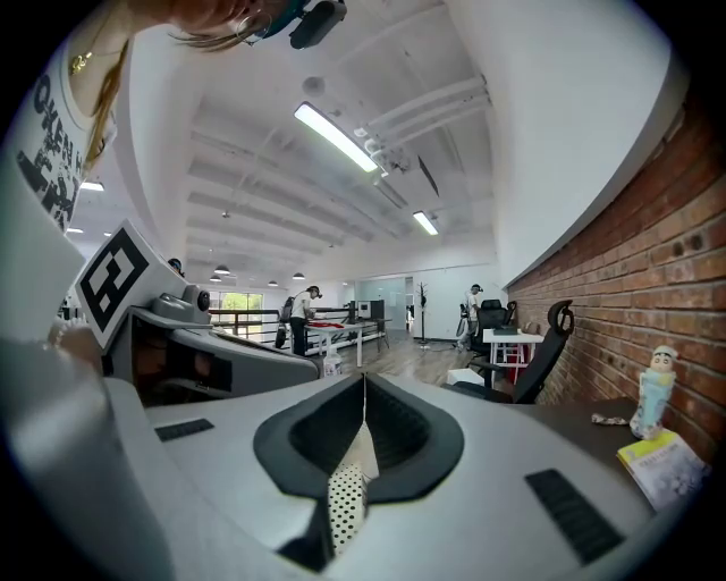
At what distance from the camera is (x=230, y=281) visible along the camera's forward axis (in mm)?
5069

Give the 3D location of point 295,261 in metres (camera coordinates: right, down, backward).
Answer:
(-2.550, -0.992, -5.876)

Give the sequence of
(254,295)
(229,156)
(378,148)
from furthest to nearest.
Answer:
(254,295), (229,156), (378,148)

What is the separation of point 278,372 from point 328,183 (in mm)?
3688

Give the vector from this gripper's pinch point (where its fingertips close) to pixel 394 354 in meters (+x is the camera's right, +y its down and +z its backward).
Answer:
(0.629, 1.410, -3.552)

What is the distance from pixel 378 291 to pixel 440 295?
6.495 ft

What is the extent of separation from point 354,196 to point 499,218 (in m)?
2.917

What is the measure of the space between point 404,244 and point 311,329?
4030mm

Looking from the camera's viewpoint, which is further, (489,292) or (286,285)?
(286,285)

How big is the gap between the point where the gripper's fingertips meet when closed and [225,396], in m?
0.080

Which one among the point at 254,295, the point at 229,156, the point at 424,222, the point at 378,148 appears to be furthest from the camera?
the point at 254,295

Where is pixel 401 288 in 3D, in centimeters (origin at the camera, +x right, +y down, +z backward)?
(110.0, -0.9, -536.3)

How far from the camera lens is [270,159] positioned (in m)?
2.205

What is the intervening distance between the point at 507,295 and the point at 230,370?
192.75 inches

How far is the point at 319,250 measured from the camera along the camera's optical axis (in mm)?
6009

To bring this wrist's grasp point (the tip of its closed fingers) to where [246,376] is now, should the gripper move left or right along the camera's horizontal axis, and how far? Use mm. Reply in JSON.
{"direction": "left", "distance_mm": 60}

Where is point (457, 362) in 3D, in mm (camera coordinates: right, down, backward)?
(1675, 1349, -2791)

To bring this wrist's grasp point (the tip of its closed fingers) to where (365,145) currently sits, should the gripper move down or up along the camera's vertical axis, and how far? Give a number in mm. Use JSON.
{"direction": "up", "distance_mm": 1600}

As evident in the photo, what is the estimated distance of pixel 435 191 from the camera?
2.279 meters

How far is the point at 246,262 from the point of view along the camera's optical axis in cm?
545.1

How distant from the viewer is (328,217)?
14.702 ft

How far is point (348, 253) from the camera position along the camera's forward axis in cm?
632.1

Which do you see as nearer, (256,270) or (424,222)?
(424,222)

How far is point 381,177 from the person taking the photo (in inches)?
82.29

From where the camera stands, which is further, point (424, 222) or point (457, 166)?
point (424, 222)

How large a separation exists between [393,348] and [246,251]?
5.679m

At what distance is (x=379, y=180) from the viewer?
2150 mm
